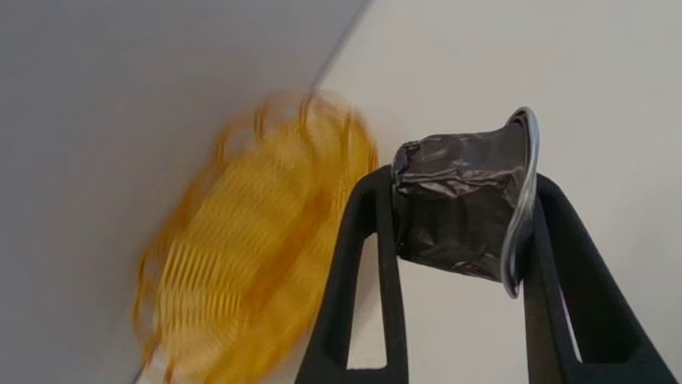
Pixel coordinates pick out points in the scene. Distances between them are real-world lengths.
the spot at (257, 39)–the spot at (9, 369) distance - 23 centimeters.
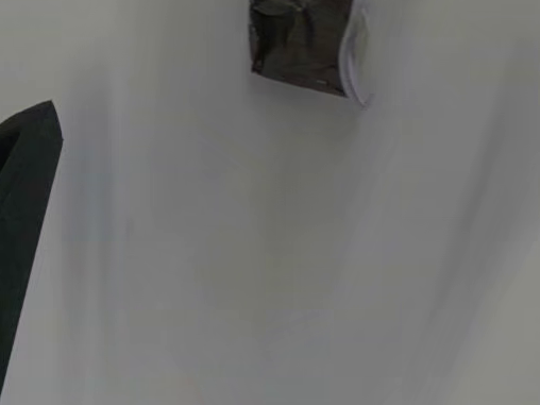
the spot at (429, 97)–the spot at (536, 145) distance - 3 centimeters.
